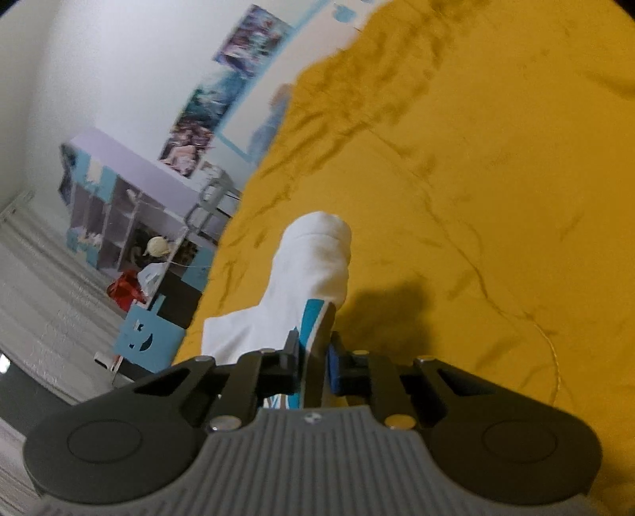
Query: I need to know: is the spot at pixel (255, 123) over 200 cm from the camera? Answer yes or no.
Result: No
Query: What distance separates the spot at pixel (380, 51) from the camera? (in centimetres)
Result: Approximately 77.2 cm
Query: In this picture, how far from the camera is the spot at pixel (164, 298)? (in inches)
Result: Approximately 76.3 in
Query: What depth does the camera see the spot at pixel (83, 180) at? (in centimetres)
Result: Approximately 159.6 cm
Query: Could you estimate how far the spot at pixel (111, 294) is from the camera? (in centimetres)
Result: Approximately 215.9 cm
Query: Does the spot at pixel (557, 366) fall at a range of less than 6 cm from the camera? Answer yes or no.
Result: No
